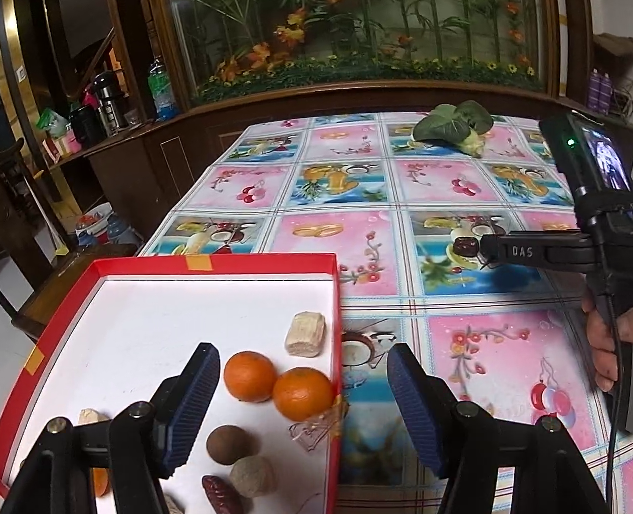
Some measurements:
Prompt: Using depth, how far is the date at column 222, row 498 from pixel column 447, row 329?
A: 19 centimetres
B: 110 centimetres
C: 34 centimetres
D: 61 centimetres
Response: A

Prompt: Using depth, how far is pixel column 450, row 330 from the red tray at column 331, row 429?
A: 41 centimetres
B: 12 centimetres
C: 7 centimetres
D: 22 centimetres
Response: B

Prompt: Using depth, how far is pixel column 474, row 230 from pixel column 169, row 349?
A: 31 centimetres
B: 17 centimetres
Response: A

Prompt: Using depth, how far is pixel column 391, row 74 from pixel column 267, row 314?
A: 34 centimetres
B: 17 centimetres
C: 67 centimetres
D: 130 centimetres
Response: D

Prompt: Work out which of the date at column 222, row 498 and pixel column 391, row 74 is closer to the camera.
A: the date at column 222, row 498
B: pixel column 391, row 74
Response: A

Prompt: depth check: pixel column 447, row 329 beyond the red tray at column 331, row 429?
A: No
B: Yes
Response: B

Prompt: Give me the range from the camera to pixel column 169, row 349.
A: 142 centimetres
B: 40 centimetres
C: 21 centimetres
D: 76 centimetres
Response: C

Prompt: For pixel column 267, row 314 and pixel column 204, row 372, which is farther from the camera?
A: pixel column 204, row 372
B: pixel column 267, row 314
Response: B

